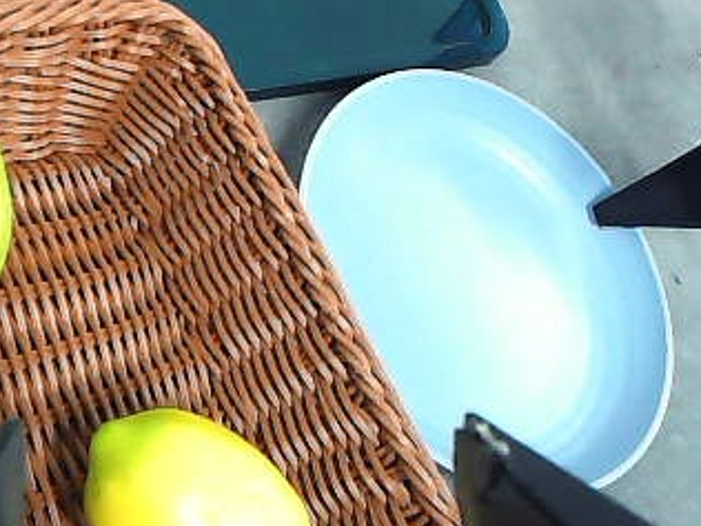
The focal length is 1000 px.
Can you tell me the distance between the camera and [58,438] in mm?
326

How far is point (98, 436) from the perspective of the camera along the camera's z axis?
0.967ft

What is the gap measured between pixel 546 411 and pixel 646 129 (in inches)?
8.56

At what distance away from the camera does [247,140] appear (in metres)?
0.355

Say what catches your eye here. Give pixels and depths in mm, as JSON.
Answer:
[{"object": "lemon", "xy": [198, 516], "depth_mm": 283}, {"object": "basket", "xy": [183, 203], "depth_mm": 371}, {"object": "plate", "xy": [473, 269], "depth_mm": 484}]

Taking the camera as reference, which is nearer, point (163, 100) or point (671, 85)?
point (163, 100)

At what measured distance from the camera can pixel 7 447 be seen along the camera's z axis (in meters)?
0.118

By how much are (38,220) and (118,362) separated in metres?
0.060

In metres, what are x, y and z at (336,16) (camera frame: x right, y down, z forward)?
(-0.007, -0.122, 0.500)

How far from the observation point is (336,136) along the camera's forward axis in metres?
0.445

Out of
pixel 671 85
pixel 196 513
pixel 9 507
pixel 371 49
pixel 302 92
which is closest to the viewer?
pixel 9 507

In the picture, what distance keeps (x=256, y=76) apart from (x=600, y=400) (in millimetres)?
222

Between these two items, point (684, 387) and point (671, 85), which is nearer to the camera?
point (684, 387)

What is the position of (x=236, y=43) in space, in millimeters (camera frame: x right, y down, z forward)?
(-52, -100, 455)

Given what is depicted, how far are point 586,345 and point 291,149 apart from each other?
0.573 ft

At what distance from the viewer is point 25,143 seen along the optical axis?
0.360m

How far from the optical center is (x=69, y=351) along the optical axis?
1.114 feet

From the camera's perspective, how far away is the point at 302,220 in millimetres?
354
